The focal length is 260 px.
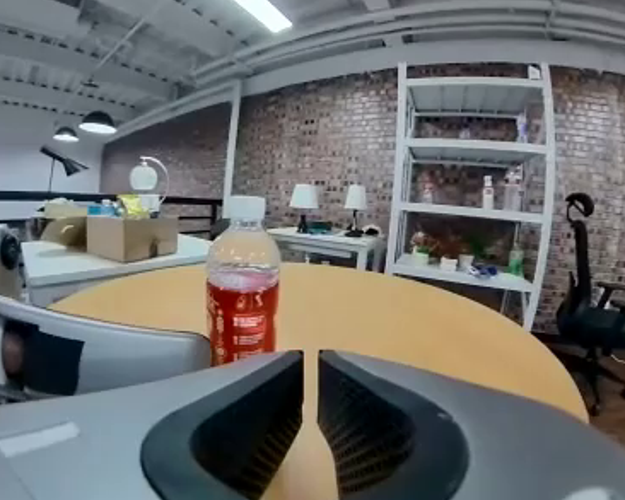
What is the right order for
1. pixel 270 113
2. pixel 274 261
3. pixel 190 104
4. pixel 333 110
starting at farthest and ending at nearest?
pixel 190 104, pixel 270 113, pixel 333 110, pixel 274 261

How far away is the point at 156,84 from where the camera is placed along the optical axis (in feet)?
10.969

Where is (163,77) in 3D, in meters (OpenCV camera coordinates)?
(-2.452, -2.769, 3.291)

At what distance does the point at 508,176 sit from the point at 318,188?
1.694m

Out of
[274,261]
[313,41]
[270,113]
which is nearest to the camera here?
[274,261]

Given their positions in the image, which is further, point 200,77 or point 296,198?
point 200,77

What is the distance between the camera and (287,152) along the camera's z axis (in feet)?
8.841

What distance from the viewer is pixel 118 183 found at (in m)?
4.614

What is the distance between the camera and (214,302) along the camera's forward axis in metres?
0.191

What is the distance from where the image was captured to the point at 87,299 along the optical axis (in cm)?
47.7

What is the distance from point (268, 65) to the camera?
2.647 metres

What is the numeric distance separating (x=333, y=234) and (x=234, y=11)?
251.3 centimetres

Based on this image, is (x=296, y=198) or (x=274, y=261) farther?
(x=296, y=198)

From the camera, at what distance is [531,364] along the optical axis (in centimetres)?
33.4

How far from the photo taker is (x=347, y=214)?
7.988ft

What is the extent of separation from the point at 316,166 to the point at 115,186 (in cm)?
489.5

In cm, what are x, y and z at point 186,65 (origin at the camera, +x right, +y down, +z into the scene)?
(-168.9, -243.8, 272.5)

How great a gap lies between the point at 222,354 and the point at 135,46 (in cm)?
369.2

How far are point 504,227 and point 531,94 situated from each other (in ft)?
3.330

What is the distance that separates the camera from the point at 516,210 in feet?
4.507

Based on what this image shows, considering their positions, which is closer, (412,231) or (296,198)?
(296,198)

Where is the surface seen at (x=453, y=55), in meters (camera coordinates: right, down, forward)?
(1.266, -1.690, 1.741)

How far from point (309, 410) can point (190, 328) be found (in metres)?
0.282
